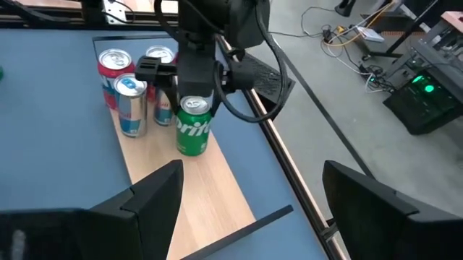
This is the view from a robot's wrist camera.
**Project the fingertip-to-green can near 193,126 vector onto the approach axis: how long is it? In centimeters, please.**
30.5 centimetres in the pointing direction.

**Which way to the green can near 193,126 from the tool tip, left or right?**
I'm going with left.

